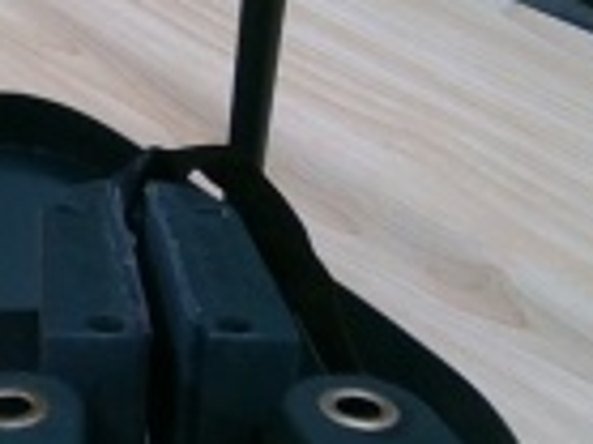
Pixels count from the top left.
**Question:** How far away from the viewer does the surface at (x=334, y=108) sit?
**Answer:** approximately 0.425 m

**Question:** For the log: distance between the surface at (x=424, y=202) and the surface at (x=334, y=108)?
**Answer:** approximately 0.063 m

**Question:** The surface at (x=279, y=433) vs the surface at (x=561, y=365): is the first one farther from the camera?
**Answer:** no

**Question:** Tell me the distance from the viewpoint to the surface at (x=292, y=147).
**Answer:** approximately 0.404 m

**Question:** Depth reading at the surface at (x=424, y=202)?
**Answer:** approximately 0.391 m

